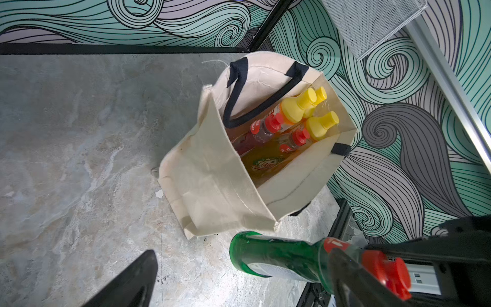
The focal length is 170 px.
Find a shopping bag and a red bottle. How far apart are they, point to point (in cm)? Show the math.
Shopping bag: at (217, 201), depth ~ 22.9 cm
Red bottle: at (265, 127), depth ~ 31.5 cm
Gap across the image ~ 13.0 cm
Depth gap = 31.5 - 22.9 = 8.6 cm
Total distance = sqrt(gap across the image**2 + depth gap**2) = sqrt(13.0**2 + 8.6**2) = 15.6 cm
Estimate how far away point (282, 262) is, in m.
0.198
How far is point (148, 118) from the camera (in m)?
0.381
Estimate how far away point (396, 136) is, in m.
0.566
